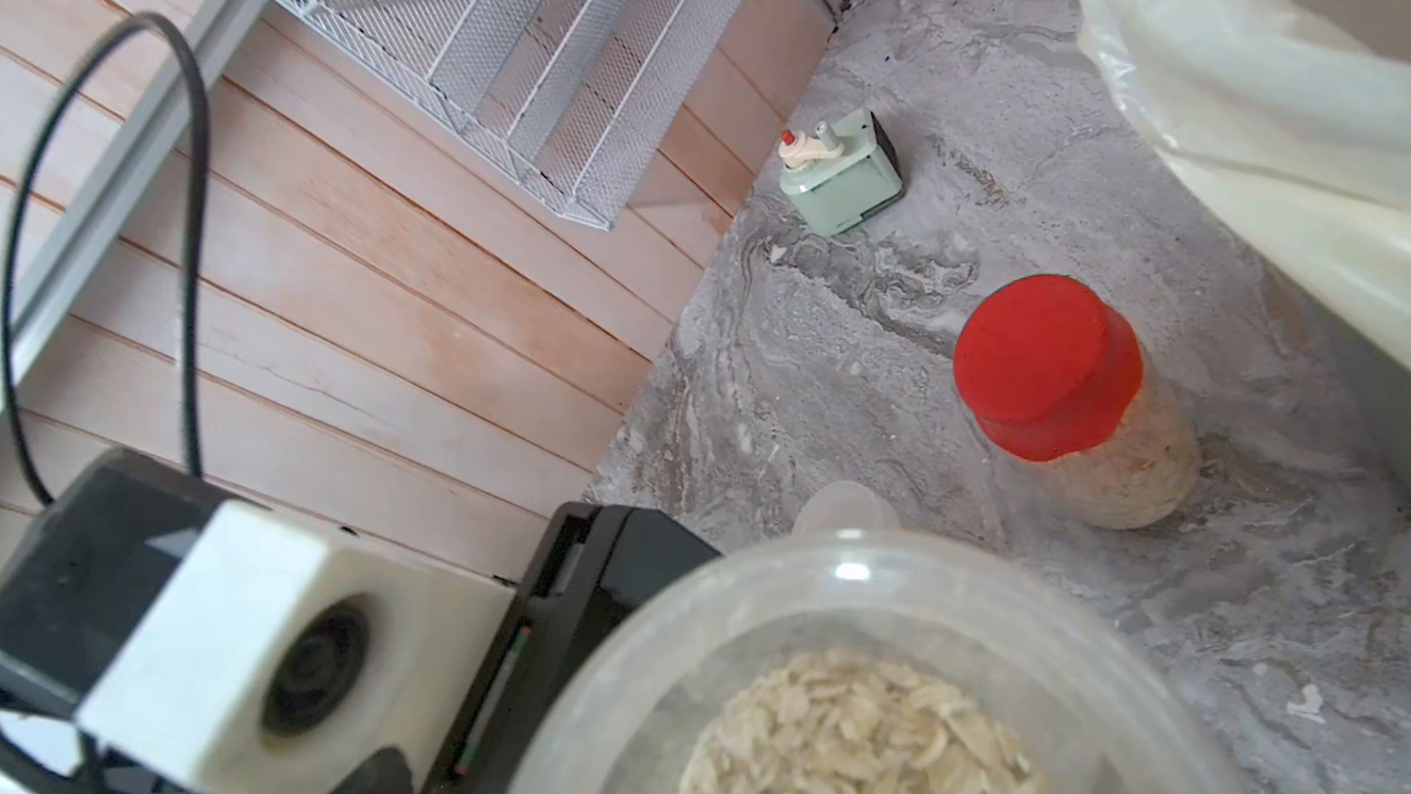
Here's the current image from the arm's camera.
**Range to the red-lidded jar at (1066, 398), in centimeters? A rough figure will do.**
27 centimeters

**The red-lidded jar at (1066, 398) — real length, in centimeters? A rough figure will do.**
13 centimeters

